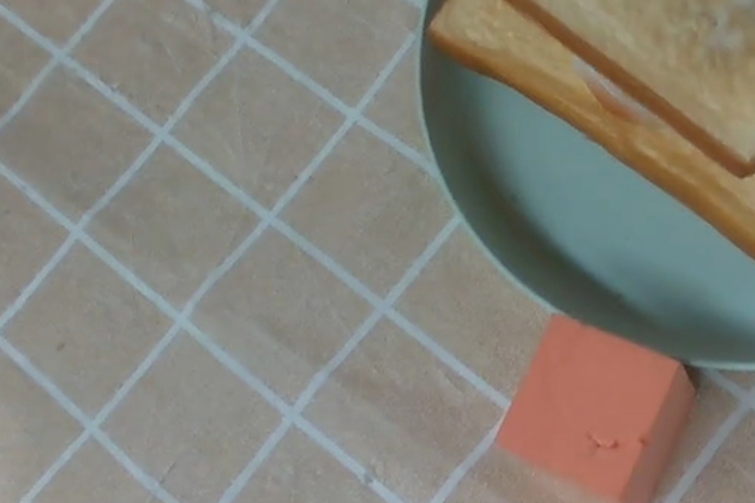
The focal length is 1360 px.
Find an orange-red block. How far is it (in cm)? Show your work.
Location: (598, 428)
Edges: (522, 377), (676, 446)
Span in pixels = √((676 − 522)² + (446 − 377)²) = 169 px
Real span ≈ 4.3 cm
Depth = focal length × real span ÷ span in pixels = 1360 × 4.3 ÷ 169 = 34.6 cm
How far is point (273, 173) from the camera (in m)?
0.406
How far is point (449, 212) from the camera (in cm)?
38.7
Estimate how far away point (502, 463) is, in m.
0.362
